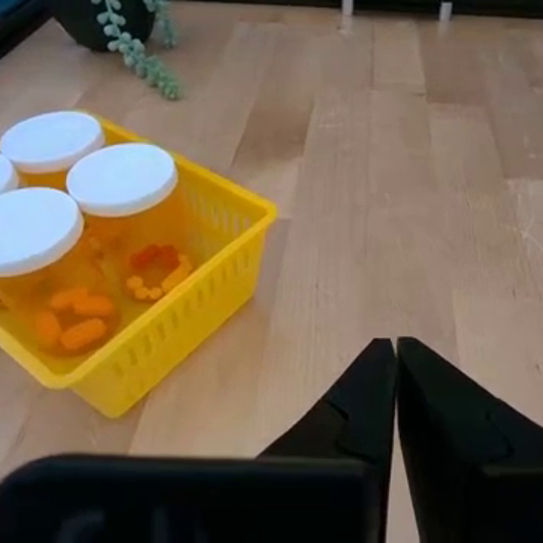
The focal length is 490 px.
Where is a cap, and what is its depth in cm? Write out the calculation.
Location: (121, 180)
Endpoints: (73, 196), (174, 162)
Size in pixels = √((174 − 73)² + (196 − 162)²) = 107 px
Actual size ≈ 4.4 cm
Distance = focal length × actual size ÷ size in pixels = 490 × 4.4 ÷ 107 = 20.1 cm
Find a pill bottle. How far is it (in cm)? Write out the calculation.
Location: (20, 240)
Endpoints: (7, 303), (82, 236)
Size in pixels = √((82 − 7)² + (303 − 236)²) = 101 px
Actual size ≈ 4.1 cm
Distance = focal length × actual size ÷ size in pixels = 490 × 4.1 ÷ 101 = 19.9 cm
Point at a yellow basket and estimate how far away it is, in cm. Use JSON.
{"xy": [113, 374], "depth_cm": 17.9}
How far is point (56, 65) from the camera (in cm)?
42.8
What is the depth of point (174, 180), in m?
0.213
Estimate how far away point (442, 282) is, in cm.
26.7
